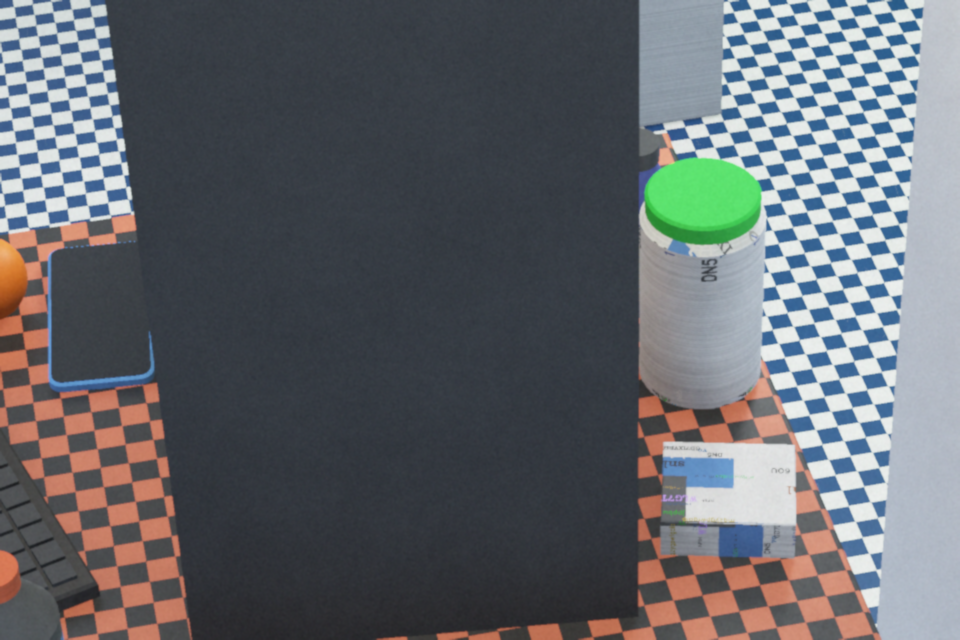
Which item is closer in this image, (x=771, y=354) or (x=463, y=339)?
(x=463, y=339)

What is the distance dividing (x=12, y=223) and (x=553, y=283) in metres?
1.79

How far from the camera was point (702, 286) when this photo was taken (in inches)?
74.93

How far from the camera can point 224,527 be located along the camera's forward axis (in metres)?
1.76

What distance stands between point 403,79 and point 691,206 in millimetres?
371

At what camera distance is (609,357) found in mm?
1704

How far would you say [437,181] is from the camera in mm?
1613

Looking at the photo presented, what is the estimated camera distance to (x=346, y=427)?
67.76 inches

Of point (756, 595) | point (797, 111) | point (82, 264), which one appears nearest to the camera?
point (756, 595)

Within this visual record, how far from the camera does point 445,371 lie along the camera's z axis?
170.0 centimetres

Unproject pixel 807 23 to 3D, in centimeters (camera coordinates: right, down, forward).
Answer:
(38.5, -34.8, 360.4)

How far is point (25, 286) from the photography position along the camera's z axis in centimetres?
205.5

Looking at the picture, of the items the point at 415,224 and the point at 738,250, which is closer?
the point at 415,224

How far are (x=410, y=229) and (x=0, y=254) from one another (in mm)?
495

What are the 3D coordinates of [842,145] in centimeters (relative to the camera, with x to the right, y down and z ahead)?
(40.5, -19.5, 342.5)

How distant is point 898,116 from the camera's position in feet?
11.36

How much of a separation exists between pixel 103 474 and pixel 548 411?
36.0 centimetres
